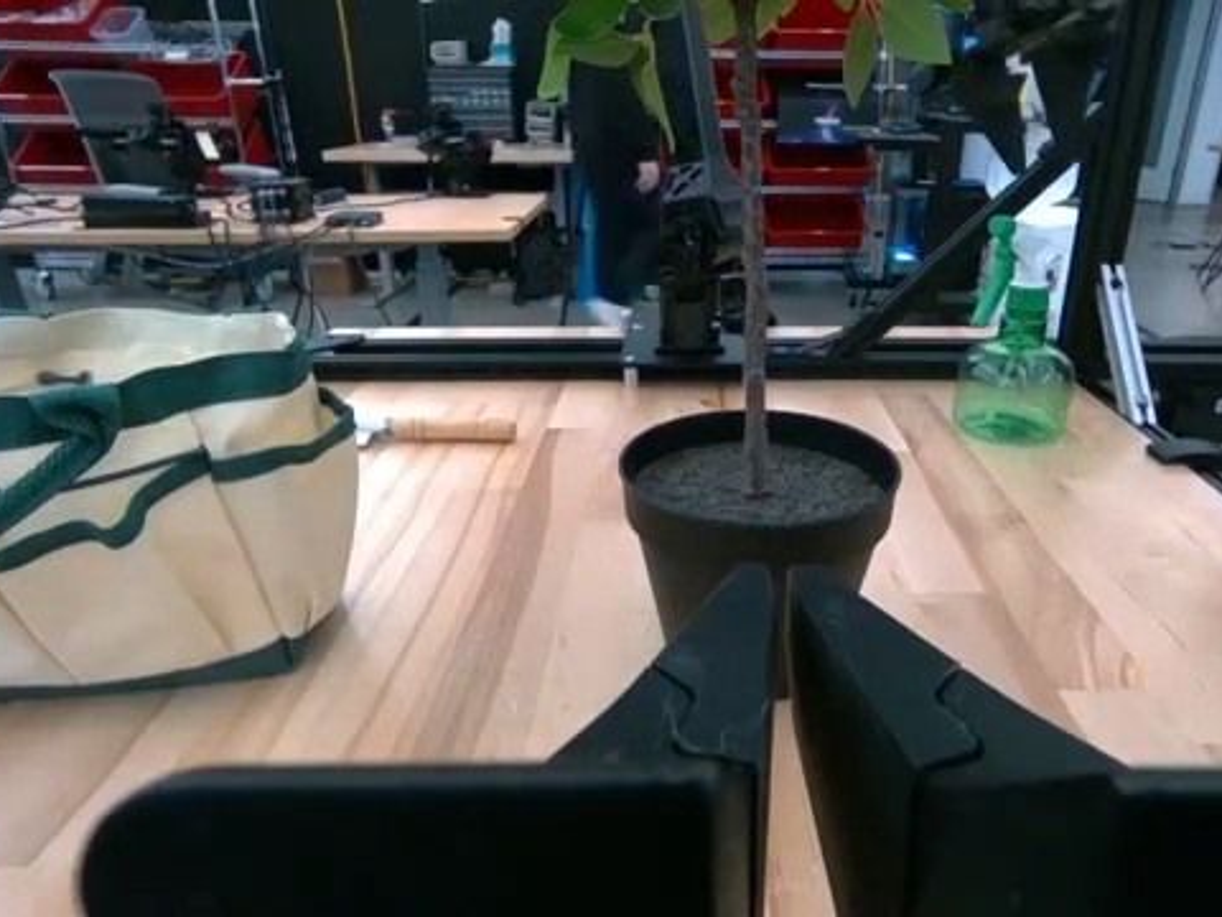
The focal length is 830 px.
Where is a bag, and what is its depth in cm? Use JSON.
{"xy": [126, 469], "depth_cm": 31.8}
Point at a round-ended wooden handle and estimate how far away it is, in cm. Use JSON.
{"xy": [413, 429], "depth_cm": 62.8}
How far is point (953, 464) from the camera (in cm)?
59.4
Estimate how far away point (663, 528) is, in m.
0.32
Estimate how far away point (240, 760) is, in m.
0.33
